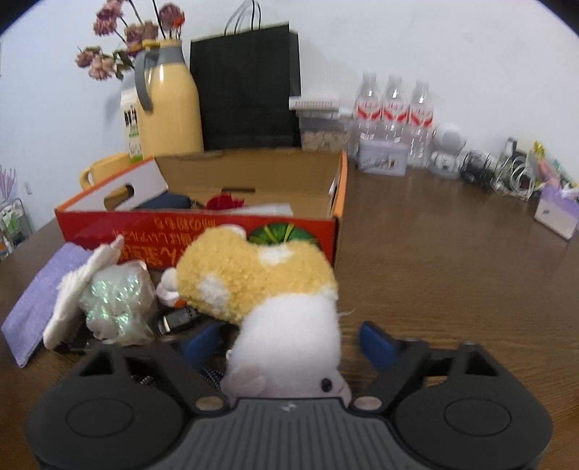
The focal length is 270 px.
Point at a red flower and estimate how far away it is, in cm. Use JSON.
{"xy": [223, 201], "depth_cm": 30.4}
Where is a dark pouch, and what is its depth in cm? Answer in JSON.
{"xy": [167, 201], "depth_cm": 32.9}
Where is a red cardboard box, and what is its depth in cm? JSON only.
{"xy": [175, 225], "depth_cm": 20.1}
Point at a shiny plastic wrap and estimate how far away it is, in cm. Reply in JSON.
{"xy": [116, 300], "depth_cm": 15.2}
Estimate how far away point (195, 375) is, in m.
0.07
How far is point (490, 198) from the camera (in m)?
0.44
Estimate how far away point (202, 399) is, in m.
0.06
